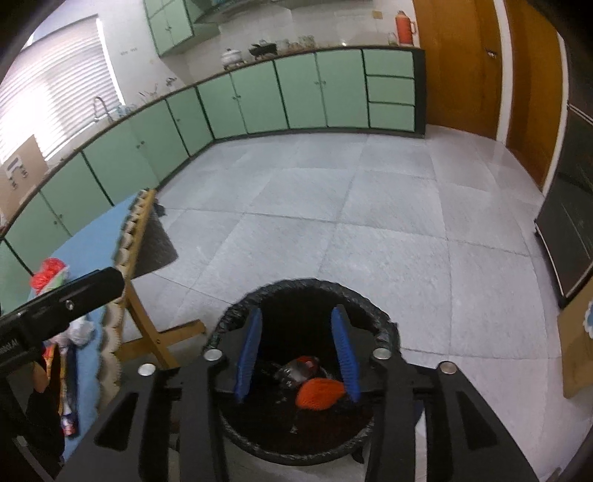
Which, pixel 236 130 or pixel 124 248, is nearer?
pixel 124 248

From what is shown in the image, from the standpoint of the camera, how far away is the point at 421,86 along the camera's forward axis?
1.129 metres

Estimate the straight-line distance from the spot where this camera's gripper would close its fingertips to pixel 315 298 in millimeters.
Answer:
306

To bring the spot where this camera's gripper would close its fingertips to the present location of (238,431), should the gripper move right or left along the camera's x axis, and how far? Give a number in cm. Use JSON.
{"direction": "left", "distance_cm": 9.5}

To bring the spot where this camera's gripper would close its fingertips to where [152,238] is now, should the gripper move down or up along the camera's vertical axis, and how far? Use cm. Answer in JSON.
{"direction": "up", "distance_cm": 7.3}

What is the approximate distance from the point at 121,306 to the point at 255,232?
2.695 ft

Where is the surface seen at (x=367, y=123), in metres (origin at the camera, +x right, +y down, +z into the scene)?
(0.556, -1.037, 1.551)

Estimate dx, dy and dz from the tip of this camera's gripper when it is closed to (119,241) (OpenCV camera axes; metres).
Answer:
(-0.284, -0.054, 0.151)

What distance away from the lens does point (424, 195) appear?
99.9cm

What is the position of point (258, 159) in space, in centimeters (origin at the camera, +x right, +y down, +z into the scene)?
(-29.6, -70.7, 160.4)

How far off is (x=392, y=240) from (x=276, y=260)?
46.7 cm

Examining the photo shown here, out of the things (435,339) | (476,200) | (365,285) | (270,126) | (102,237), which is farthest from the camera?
(270,126)

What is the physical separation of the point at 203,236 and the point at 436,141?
1.799 m

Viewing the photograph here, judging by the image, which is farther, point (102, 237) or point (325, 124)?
point (325, 124)

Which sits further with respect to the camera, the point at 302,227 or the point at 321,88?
the point at 321,88

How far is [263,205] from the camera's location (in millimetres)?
1160

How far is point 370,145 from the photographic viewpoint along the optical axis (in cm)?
145.2

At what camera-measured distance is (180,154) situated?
5.973 feet

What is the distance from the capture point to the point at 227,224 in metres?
1.116

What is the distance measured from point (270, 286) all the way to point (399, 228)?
2.208ft

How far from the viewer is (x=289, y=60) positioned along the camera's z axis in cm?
132.7

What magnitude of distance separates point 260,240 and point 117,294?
88.1 centimetres

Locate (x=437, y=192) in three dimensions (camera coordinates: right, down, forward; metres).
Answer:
(0.730, -0.312, 0.994)

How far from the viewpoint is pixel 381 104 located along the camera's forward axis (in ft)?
4.535

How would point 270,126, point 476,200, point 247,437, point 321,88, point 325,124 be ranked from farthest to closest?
1. point 270,126
2. point 325,124
3. point 321,88
4. point 476,200
5. point 247,437

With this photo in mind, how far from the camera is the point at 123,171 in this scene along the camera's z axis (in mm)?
1322

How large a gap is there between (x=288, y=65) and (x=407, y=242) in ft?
5.351
